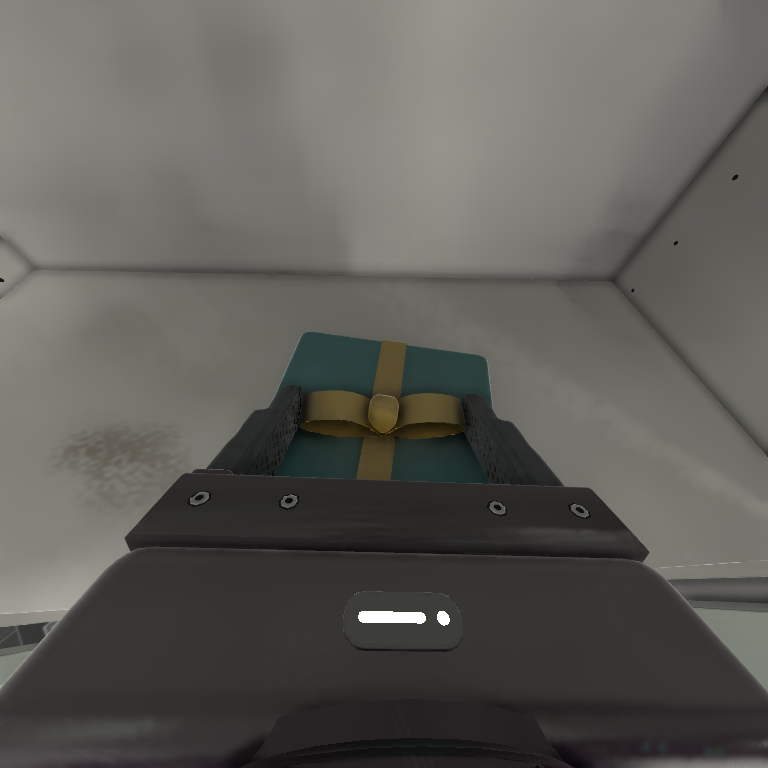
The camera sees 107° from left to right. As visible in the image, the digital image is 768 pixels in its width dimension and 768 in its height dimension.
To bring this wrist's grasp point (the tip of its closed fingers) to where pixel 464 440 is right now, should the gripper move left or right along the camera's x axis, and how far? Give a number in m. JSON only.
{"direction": "right", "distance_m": 0.048}

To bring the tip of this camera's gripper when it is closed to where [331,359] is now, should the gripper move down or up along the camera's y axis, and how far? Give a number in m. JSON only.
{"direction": "up", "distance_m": 0.029}

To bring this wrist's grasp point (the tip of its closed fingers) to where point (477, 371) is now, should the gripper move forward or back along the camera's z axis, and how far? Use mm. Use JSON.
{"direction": "forward", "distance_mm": 34}

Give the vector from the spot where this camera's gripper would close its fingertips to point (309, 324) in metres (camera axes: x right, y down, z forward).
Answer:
(-0.084, -0.079, 0.153)

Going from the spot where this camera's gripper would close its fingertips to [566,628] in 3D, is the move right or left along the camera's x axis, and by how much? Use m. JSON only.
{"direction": "right", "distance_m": 0.030}

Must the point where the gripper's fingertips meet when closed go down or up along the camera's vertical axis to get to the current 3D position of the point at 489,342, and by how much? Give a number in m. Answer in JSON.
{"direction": "up", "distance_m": 0.059}

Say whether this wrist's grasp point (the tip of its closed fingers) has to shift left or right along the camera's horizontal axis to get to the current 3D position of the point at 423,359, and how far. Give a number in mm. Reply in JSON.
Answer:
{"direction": "right", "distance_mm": 29}

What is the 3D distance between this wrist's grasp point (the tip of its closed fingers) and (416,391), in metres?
0.031

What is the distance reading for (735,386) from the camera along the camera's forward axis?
273mm

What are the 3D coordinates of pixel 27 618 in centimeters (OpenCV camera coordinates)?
(-42.5, 27.9, 33.4)

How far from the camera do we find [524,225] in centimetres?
33.7

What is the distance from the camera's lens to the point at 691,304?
0.309 meters

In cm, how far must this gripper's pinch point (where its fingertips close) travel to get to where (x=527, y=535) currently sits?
10.8

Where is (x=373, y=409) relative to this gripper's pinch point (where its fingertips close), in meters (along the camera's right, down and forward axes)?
(-0.005, 0.001, -0.015)

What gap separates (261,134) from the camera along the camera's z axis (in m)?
0.257

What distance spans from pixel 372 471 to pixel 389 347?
0.301 feet

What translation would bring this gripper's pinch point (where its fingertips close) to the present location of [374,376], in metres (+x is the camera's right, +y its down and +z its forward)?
(-0.006, -0.017, 0.026)

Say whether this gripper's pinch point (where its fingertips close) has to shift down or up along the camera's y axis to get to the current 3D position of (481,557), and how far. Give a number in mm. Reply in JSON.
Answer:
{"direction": "down", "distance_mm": 23}

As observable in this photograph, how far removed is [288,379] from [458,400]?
10.8 centimetres

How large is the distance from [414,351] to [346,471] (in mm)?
99
